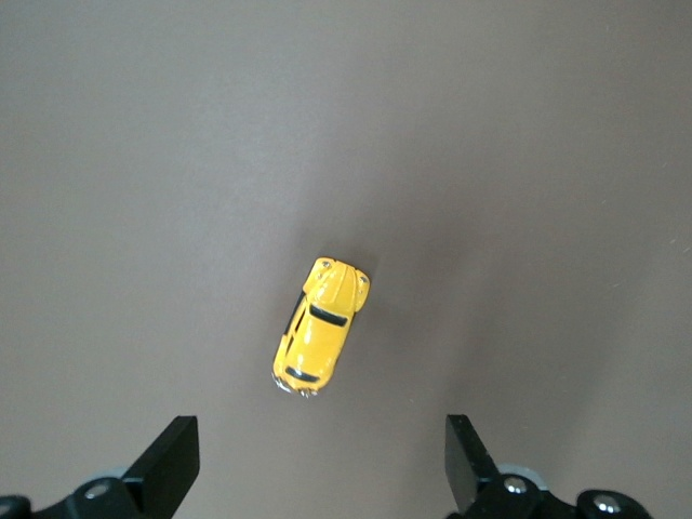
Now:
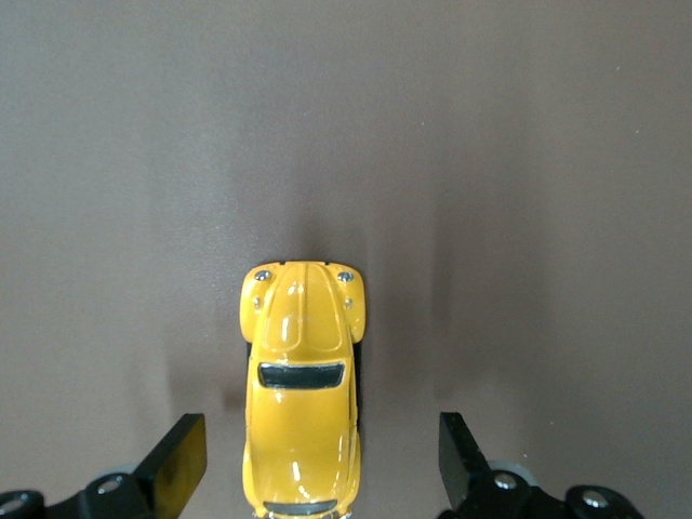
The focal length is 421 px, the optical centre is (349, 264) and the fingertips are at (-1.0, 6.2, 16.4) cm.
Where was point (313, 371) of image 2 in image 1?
[333, 316]
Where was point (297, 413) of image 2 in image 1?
[319, 331]
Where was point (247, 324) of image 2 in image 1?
[309, 284]
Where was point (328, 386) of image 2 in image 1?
[337, 325]
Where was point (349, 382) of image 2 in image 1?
[347, 327]
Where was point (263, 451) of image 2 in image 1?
[296, 342]
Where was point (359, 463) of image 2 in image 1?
[333, 368]
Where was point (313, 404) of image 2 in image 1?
[328, 330]
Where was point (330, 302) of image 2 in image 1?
[352, 288]
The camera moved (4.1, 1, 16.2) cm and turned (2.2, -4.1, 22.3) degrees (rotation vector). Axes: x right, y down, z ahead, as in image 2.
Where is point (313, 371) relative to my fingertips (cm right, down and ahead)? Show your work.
In image 1: (333, 316)
Lens distortion: small
With the camera's turn undone = (333, 316) rotated by (-2.2, 4.1, -22.3) degrees = (387, 329)
Disparity in x = 387 - 313 = 74 px
Pixels from centre = 387 - 349 = 38 px
Depth = (focal length · move right - pixels from centre · move ahead) / disparity = (421 · 4.1 - 38 · 16.2) / 74 = (1726.1 - 615.6) / 74 = 1110.5 / 74 = 15.0 cm
Right of the camera = (x - centre x) · depth / focal length = (313 - 349) · 15.0 / 421 = -1.3 cm
Down from the camera = (y - centre y) · depth / focal length = (371 - 264) · 15.0 / 421 = 3.8 cm
From the fingertips = (right, down, depth) - fingertips = (-1.3, 3.8, 15.0) - (-1.0, 6.2, 16.4) = (-0.3, -2.4, -1.4) cm
If I closed now, would that point be between the fingertips? no
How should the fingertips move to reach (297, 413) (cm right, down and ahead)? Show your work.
In image 1: (319, 331)
Lens distortion: small
With the camera's turn undone = (319, 331) rotated by (-2.2, 4.1, -22.3) degrees = (379, 348)
Disparity in x = 379 - 297 = 82 px
Pixels from centre = 379 - 349 = 30 px
Depth = (focal length · move right - pixels from centre · move ahead) / disparity = (421 · 4.1 - 30 · 16.2) / 82 = (1726.1 - 486) / 82 = 1240.1 / 82 = 15.1 cm
Right of the camera = (x - centre x) · depth / focal length = (297 - 349) · 15.1 / 421 = -1.9 cm
Down from the camera = (y - centre y) · depth / focal length = (413 - 264) · 15.1 / 421 = 5.3 cm
From the fingertips = (right, down, depth) - fingertips = (-1.9, 5.3, 15.1) - (-1.0, 6.2, 16.4) = (-0.9, -0.9, -1.3) cm
If I closed now, would that point be between the fingertips? yes
